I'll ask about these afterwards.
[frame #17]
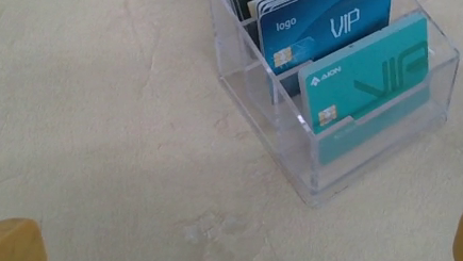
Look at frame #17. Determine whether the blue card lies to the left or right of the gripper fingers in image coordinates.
Right
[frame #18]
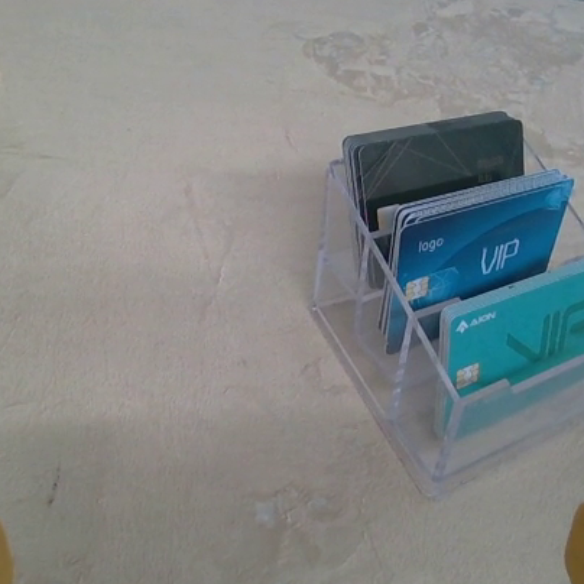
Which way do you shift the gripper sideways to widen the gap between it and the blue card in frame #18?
Left
